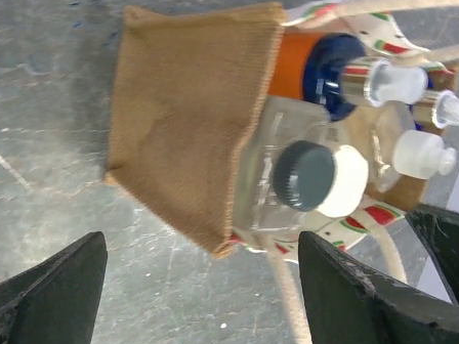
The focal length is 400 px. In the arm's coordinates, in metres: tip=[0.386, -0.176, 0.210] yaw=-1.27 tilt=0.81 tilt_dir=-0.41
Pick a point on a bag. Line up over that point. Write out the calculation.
Bag: pixel (194, 73)
Going straight down, the gripper lands at: (56, 147)
Gap right in the image ≈ 0.063 m
Gap up in the image ≈ 0.055 m
Image right, in the arm's axes = (cos(yaw), sin(yaw)) = (cos(-1.27), sin(-1.27)) = (0.296, -0.955)
Image up, in the arm's axes = (-sin(yaw), cos(yaw)) = (0.955, 0.296)
Move = gap right × image right + gap up × image up = 0.063 × (0.296, -0.955) + 0.055 × (0.955, 0.296) = (0.071, -0.044) m
Target = tip + move = (0.386, -0.176) + (0.071, -0.044) = (0.457, -0.220) m
Length of the move = √(0.071² + (-0.044)²) = 0.084 m
Lined up before moving (within 0.02 m)? 0.084 ≥ 0.02, so no
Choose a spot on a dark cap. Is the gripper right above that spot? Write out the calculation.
Dark cap: pixel (305, 167)
Going straight down, the gripper lands at: (56, 147)
Gap right in the image ≈ 0.071 m
Gap up in the image ≈ 0.013 m (as if seen from straight overhead; perspective puts the point's pixel below the landing spot)
Image right, in the arm's axes = (cos(yaw), sin(yaw)) = (cos(-1.27), sin(-1.27)) = (0.296, -0.955)
Image up, in the arm's axes = (-sin(yaw), cos(yaw)) = (0.955, 0.296)
Move = gap right × image right + gap up × image up = 0.071 × (0.296, -0.955) + 0.013 × (0.955, 0.296) = (0.033, -0.064) m
Target = tip + move = (0.386, -0.176) + (0.033, -0.064) = (0.419, -0.240) m
Length of the move = √(0.033² + (-0.064)²) = 0.072 m
Lined up (within 0.02 m)? 0.072 ≥ 0.02, so no
